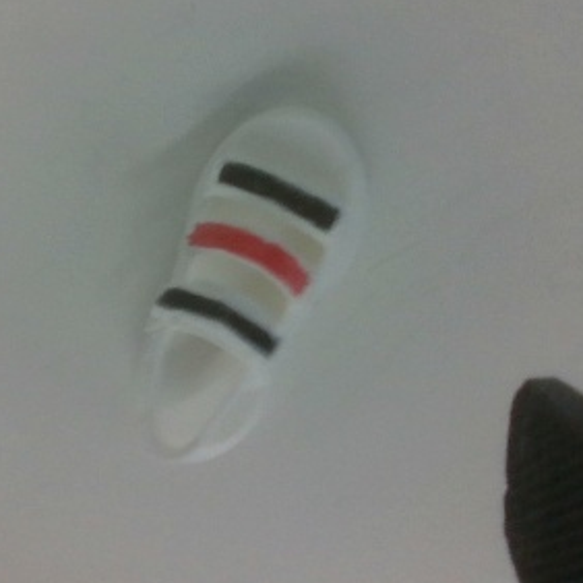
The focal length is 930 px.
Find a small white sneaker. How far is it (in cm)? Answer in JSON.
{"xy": [278, 197], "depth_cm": 29.5}
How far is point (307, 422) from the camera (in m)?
0.326
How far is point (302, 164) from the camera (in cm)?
29.8
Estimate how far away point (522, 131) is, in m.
0.300
